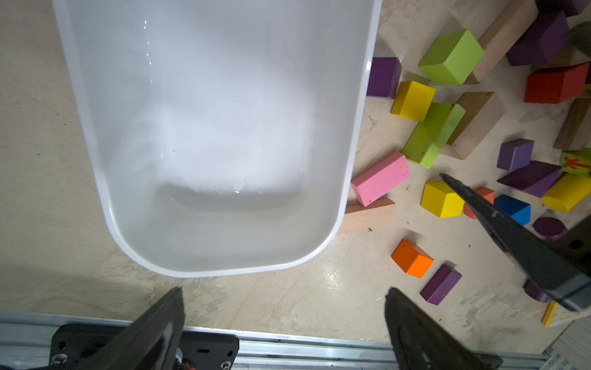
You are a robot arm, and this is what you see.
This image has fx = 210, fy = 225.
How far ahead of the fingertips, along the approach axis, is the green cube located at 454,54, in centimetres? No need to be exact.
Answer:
14 cm
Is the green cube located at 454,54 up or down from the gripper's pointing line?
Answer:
Up
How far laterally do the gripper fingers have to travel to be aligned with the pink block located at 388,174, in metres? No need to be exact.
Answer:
0.11 m to the right
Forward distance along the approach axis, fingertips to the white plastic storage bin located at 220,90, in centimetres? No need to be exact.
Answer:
12 cm
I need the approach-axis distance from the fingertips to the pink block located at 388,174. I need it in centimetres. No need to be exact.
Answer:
14 cm
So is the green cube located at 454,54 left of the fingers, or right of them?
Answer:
Right
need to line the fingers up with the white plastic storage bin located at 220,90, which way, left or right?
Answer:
Left
